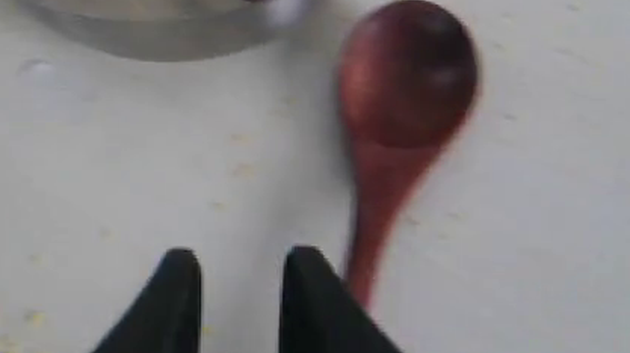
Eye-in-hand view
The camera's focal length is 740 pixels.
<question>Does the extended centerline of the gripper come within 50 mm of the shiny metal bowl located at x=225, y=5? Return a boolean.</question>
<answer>true</answer>
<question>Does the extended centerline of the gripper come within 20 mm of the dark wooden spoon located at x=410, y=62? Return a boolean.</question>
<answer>false</answer>
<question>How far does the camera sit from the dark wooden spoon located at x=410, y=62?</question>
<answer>It's 219 mm away.</answer>
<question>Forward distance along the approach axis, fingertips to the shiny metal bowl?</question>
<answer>Roughly 88 mm ahead of the tips.</answer>
